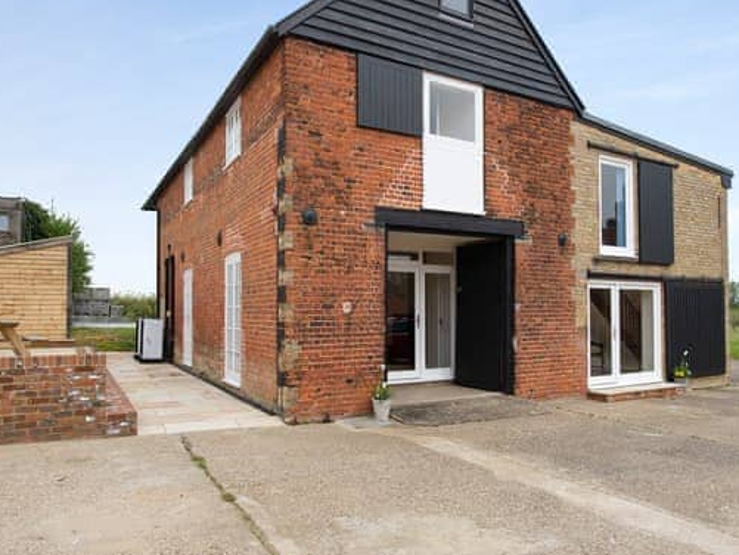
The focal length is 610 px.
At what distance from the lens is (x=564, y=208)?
10302 mm

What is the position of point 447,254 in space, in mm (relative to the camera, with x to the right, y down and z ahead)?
(1459, -429, 11336)

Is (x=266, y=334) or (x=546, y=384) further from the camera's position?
(x=546, y=384)

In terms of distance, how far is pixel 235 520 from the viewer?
4.31 m

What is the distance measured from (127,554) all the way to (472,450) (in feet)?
12.2

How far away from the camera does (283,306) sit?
775cm

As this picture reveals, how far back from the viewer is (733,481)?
536cm

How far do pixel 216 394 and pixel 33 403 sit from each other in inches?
147

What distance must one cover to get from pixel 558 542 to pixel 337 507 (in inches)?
62.9

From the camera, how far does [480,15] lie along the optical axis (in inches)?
378

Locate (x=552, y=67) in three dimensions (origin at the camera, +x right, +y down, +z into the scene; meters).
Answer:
(3.18, -3.65, 10.33)

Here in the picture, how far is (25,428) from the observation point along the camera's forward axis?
6.65 meters

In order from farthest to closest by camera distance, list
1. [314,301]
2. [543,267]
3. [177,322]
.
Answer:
1. [177,322]
2. [543,267]
3. [314,301]

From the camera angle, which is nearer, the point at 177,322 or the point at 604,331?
the point at 604,331

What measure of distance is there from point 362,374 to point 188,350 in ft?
24.7

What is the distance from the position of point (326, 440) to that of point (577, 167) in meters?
6.73

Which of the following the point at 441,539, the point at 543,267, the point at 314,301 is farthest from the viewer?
the point at 543,267

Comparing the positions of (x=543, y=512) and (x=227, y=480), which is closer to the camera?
(x=543, y=512)

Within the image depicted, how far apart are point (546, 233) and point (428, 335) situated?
2.83m

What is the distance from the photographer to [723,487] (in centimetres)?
517

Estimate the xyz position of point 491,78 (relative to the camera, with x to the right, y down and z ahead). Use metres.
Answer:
(1.94, -3.15, 9.49)

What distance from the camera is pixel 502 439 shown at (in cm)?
707

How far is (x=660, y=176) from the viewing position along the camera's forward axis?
11.8 meters
